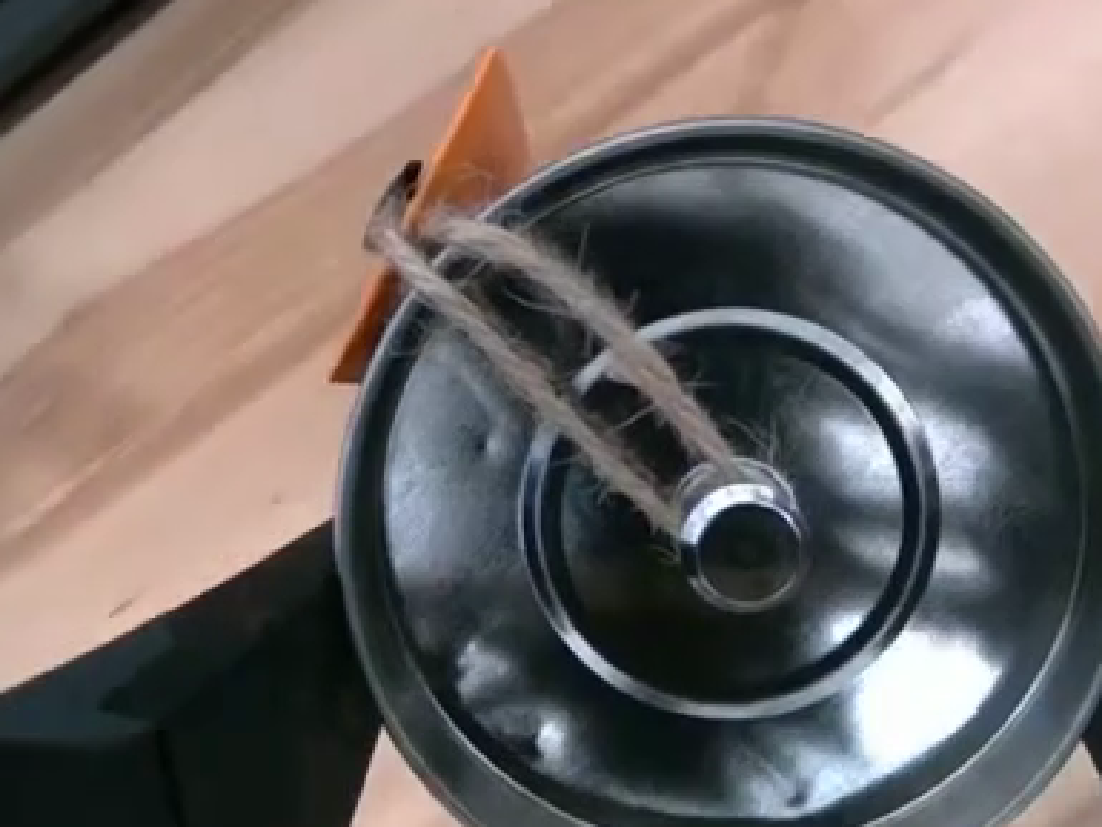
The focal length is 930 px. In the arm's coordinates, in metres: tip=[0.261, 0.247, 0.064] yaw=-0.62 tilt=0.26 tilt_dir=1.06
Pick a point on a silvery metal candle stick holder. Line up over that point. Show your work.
Silvery metal candle stick holder: at (737, 476)
Spot straight below the gripper: (728, 549)
Error right in the picture: about 0.000 m
Error up in the picture: about 0.014 m
Picture right, in the arm's axes = (cos(yaw), sin(yaw)) = (cos(-0.62), sin(-0.62)) = (0.814, -0.581)
Picture up, in the arm's axes = (-sin(yaw), cos(yaw)) = (0.581, 0.814)
Move = error right * picture right + error up * picture up = 0.000 * (0.814, -0.581) + 0.014 * (0.581, 0.814) = (0.008, 0.011) m
Target = tip + move = (0.261, 0.247) + (0.008, 0.011) = (0.269, 0.258) m
Length of the move = sqrt(0.008^2 + 0.011^2) = 0.014 m
Already lined up (within 0.02 m)? 0.014 < 0.02, so yes
